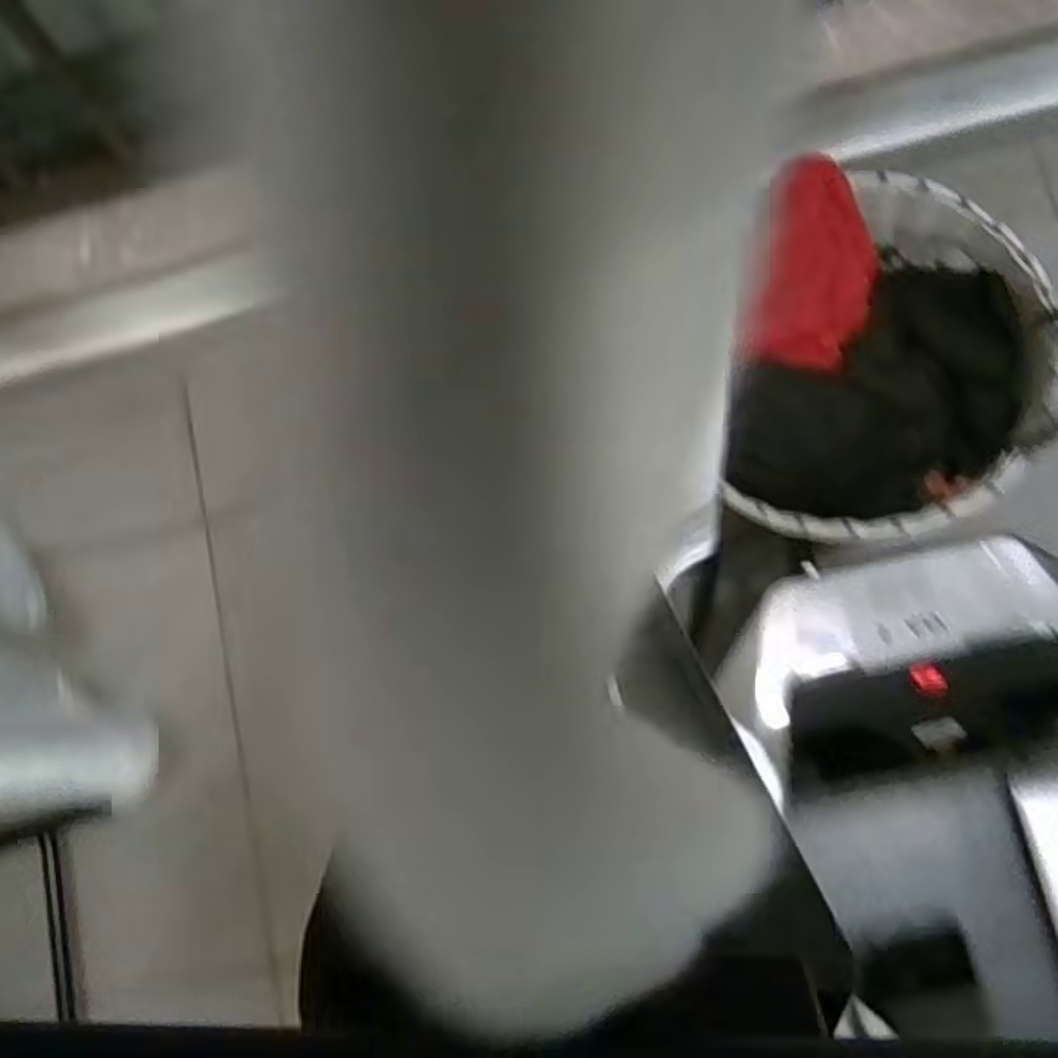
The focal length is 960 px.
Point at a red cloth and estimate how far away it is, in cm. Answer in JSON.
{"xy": [810, 263], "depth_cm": 86.9}
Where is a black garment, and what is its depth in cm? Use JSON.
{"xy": [882, 396], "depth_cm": 88.5}
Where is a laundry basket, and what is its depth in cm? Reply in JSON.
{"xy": [985, 221], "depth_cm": 87.0}
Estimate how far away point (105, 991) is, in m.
1.18
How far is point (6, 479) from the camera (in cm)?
137.9
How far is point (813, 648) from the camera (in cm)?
90.0
